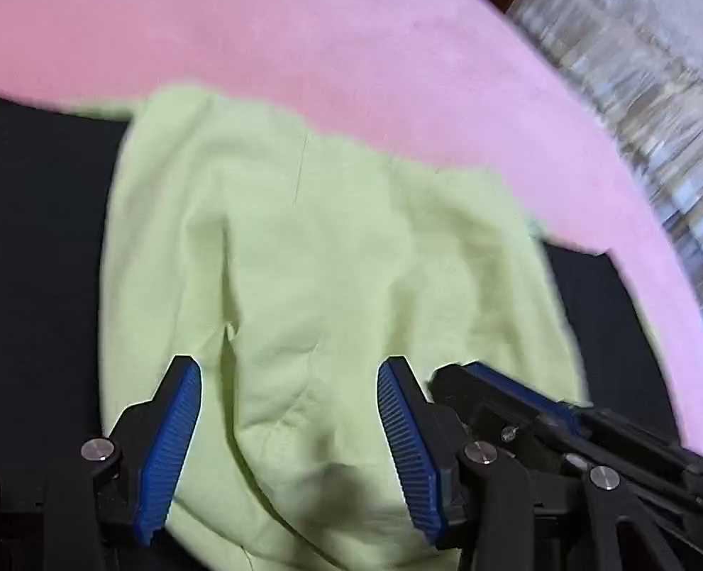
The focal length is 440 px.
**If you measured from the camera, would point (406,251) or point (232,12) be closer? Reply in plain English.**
Looks like point (406,251).

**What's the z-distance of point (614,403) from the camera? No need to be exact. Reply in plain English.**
I'd estimate 0.28 metres.

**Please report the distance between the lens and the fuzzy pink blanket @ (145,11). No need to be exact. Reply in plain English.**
About 0.30 metres from the camera.

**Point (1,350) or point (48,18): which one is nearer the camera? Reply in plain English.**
It looks like point (1,350) is nearer.

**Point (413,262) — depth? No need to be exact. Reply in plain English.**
Maybe 0.24 metres.

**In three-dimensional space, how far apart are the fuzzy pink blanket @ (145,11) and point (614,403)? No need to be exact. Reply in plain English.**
approx 0.50 metres

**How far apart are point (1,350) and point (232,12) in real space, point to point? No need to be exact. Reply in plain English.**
Best guess: 0.39 metres.

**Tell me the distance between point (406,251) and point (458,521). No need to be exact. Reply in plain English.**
About 0.18 metres apart.

